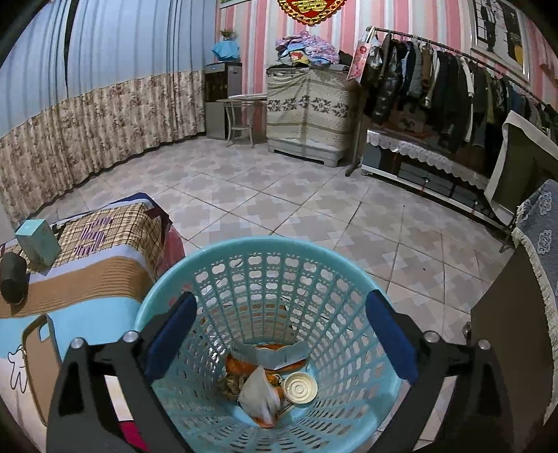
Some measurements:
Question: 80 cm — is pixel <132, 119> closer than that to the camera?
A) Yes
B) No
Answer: B)

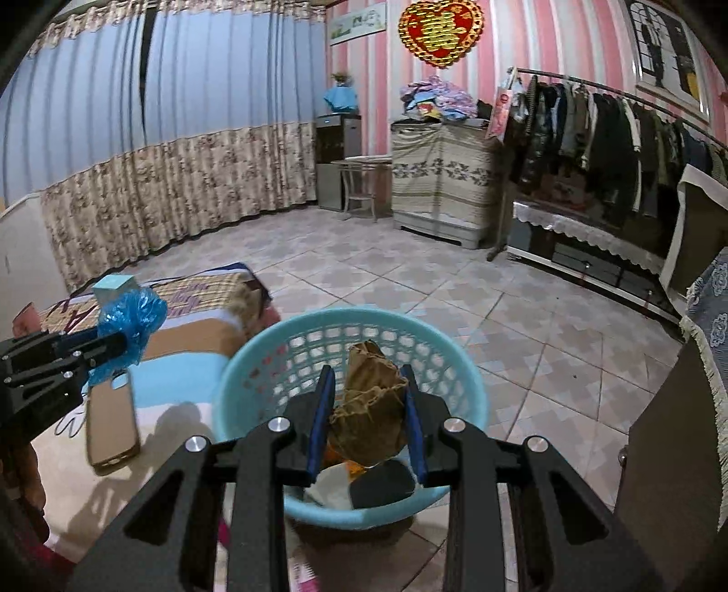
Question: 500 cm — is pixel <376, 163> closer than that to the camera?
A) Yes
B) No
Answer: A)

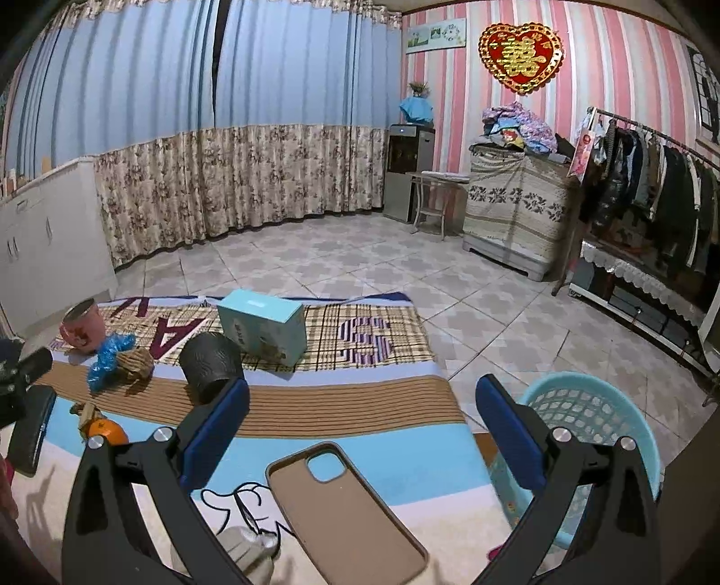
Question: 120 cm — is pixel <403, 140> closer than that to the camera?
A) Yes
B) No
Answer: B)

